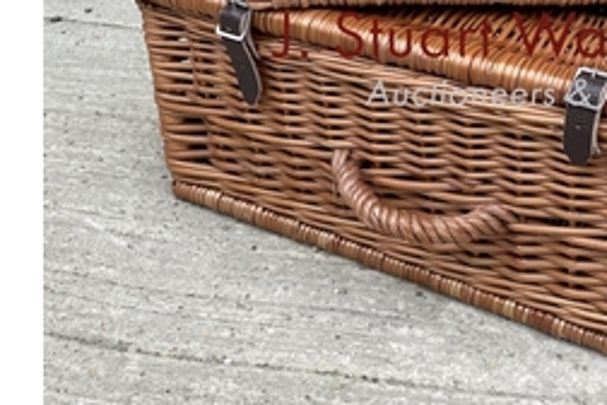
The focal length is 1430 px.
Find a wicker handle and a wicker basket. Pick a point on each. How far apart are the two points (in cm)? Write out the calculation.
Wicker handle: pixel (410, 218), depth ≈ 105.8 cm
Wicker basket: pixel (516, 148), depth ≈ 103.9 cm
Offset in the image plane ≈ 9.4 cm
Depth offset = 105.8 - 103.9 = 1.9 cm
Straight-line distance = √(offset in the image plane² + depth offset²) = √(9.4² + 1.9²) = 9.6 cm
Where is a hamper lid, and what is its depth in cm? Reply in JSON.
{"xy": [545, 51], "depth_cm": 104.6}
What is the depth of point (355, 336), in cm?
107.8
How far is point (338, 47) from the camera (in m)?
1.074
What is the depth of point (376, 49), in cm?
105.9
